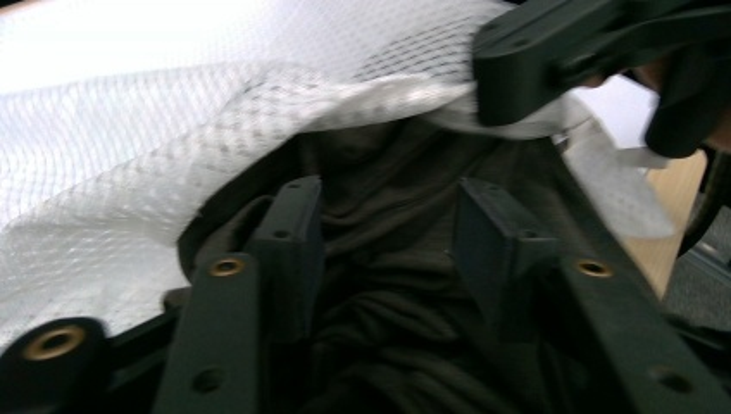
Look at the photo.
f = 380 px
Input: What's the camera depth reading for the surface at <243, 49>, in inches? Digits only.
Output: 12.9
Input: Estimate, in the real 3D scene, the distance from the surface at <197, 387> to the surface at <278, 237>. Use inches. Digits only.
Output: 1.4
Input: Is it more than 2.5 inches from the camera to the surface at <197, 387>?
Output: No.
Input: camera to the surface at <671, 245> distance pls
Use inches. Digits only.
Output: 11.9
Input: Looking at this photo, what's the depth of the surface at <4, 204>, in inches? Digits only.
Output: 8.8
